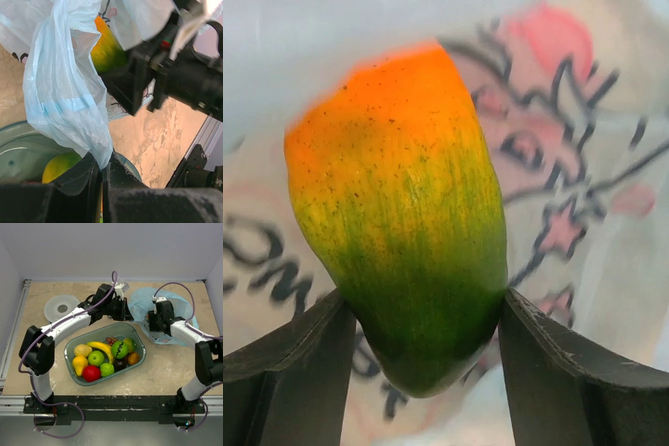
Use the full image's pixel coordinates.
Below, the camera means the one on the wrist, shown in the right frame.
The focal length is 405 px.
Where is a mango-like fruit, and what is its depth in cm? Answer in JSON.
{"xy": [399, 213], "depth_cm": 10.2}
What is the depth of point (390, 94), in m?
0.099
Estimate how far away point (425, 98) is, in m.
0.101
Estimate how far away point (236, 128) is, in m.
0.189
